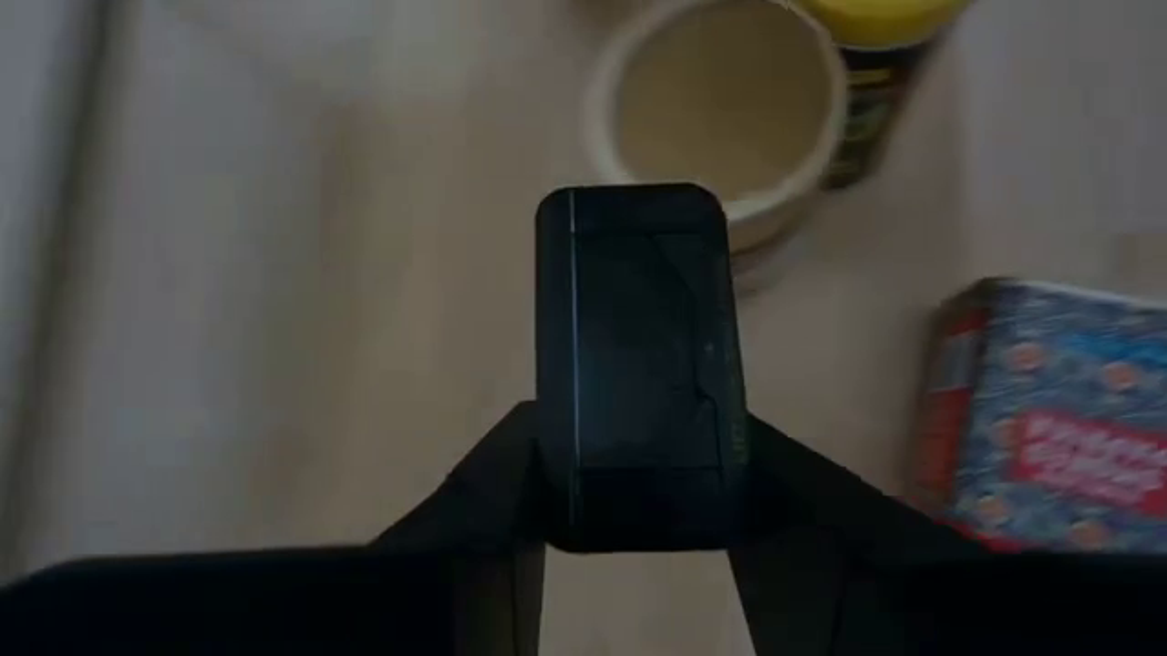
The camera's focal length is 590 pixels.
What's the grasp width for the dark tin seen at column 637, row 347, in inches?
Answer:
1.2 in
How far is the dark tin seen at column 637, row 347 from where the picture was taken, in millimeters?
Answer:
88 mm
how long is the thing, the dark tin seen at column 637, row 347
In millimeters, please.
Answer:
56 mm
